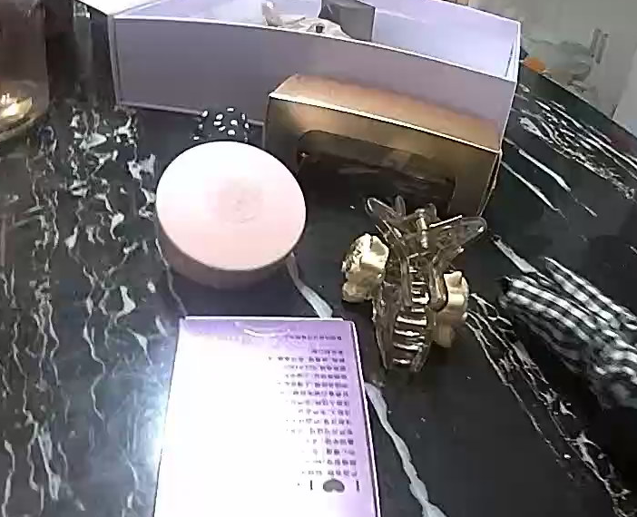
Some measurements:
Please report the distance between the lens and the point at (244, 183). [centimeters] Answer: around 18.0 centimeters
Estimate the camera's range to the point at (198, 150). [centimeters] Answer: around 18.7 centimeters
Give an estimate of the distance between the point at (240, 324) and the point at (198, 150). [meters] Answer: around 0.069 meters
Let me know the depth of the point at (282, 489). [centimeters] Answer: around 11.2 centimeters
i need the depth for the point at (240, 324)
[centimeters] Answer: around 15.2 centimeters
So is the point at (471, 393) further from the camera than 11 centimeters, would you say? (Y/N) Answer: Y
